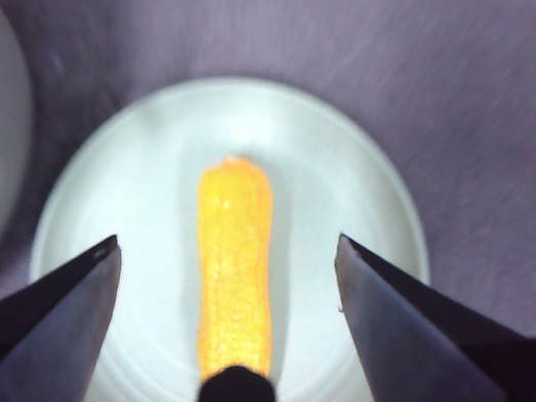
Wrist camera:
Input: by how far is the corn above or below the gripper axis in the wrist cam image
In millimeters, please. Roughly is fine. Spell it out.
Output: Down fifty-five millimetres
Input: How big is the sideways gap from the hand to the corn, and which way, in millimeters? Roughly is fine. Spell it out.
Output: Right three millimetres
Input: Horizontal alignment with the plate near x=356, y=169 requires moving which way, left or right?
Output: Right
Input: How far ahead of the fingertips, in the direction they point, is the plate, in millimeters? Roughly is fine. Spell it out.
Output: One hundred nineteen millimetres
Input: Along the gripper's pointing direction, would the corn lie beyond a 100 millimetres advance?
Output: No
